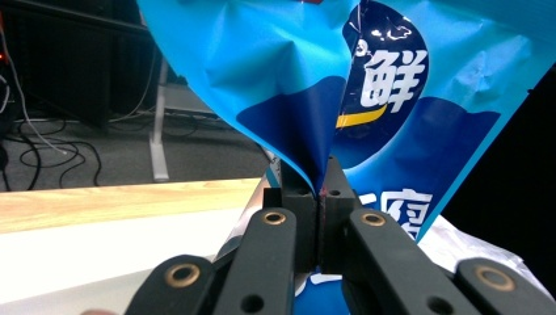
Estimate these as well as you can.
* **depth at the spot at (92, 133):** 1.571 m
* **depth of the blue pouch near (392, 84):** 0.125 m
* **distance camera to the spot at (371, 265):** 0.060 m
